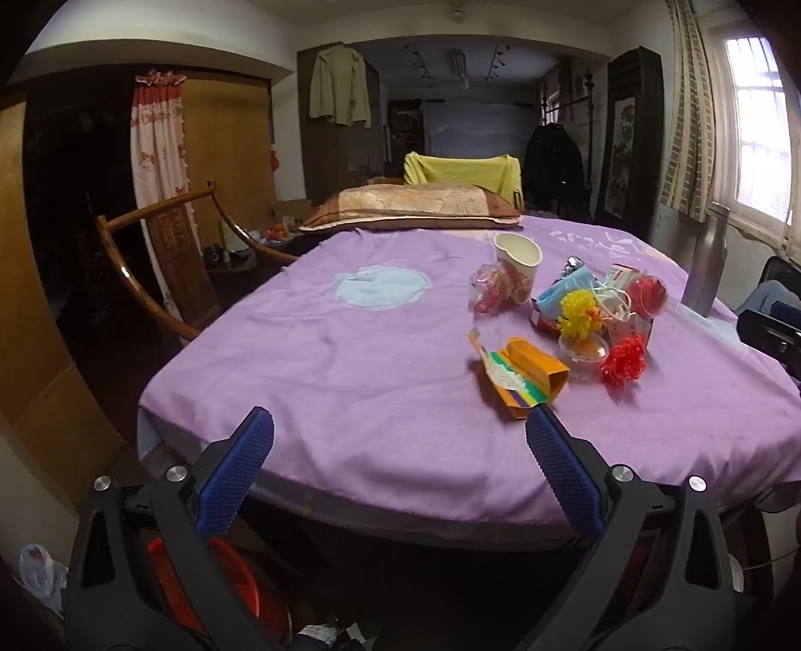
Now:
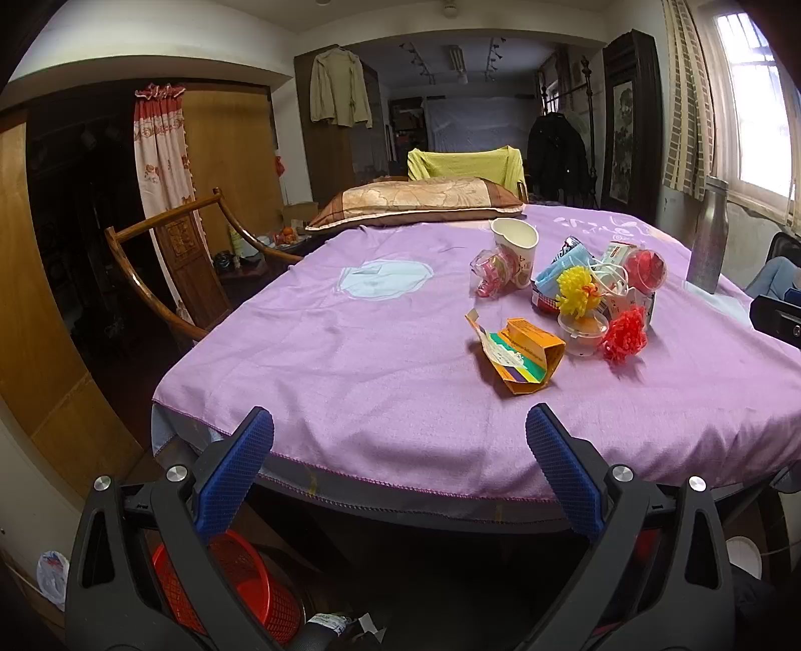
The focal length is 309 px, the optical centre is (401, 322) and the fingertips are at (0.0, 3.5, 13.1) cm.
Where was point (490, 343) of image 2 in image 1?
[491, 364]
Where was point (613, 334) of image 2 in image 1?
[613, 360]
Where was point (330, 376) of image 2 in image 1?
[327, 391]
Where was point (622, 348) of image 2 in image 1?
[622, 374]
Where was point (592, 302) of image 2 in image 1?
[594, 326]
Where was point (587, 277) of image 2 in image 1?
[591, 301]
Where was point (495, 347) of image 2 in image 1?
[496, 368]
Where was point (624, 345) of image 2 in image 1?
[624, 372]
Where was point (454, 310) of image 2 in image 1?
[452, 325]
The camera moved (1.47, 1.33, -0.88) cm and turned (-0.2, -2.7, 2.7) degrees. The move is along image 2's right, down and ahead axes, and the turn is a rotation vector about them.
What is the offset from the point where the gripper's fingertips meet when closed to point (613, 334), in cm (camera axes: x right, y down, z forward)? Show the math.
Match in image 1: (613, 360)
Lens distortion: too large to triangulate
Estimated depth: about 23.4 cm
Right of the camera: about 19.3 cm
Down from the camera: about 1.1 cm
Offset = (right, down, depth) - fingertips = (19.3, 1.1, 23.4) - (0.0, 3.5, 13.1) = (19.3, -2.4, 10.3) cm
If I closed now, would that point be between the fingertips? no
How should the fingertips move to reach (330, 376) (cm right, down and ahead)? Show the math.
Match in image 1: (327, 391)
Lens distortion: too large to triangulate
Estimated depth: about 27.9 cm
Right of the camera: about -6.6 cm
Down from the camera: about 5.0 cm
Offset = (right, down, depth) - fingertips = (-6.6, 5.0, 27.9) - (0.0, 3.5, 13.1) = (-6.6, 1.5, 14.8) cm
If I closed now, would that point be between the fingertips? no
